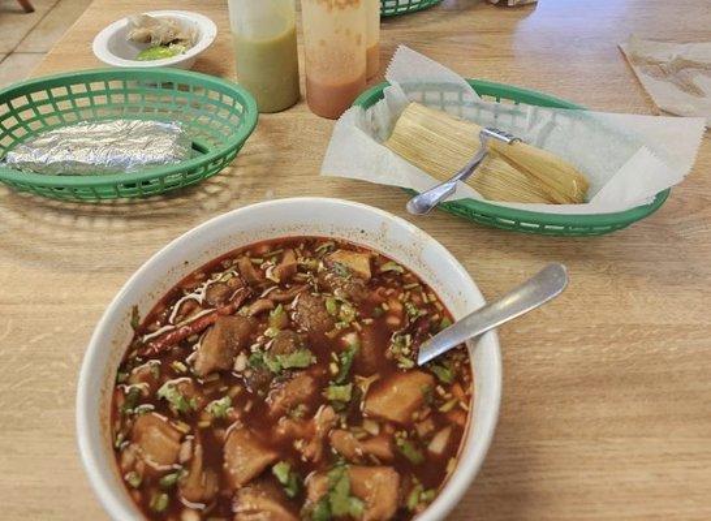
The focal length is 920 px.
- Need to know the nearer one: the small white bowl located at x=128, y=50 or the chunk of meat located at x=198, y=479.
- The chunk of meat
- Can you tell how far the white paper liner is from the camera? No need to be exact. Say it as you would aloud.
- Twenty-seven inches
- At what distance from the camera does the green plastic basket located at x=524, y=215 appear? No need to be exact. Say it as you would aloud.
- Twenty-four inches
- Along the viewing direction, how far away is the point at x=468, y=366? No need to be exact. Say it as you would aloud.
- Twenty inches
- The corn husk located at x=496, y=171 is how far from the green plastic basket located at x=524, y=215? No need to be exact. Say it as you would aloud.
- Two inches
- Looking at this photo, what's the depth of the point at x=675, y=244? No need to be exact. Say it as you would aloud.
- Twenty-five inches
